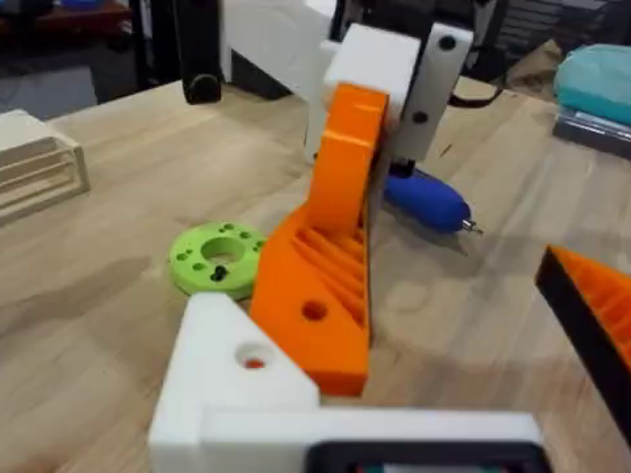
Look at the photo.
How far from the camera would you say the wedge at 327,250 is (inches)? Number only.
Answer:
5.5
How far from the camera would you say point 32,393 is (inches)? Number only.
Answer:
12.1
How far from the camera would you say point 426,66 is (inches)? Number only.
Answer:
8.7
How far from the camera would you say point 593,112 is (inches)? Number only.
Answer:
29.0
